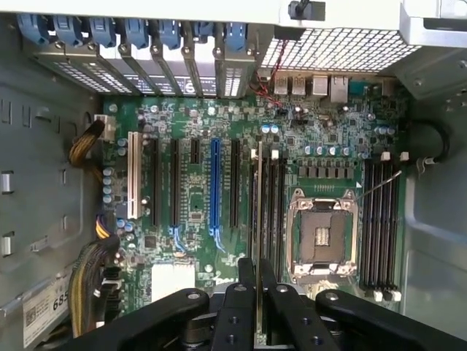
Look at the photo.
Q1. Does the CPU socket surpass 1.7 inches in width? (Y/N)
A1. Y

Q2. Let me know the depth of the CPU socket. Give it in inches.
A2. 12.1

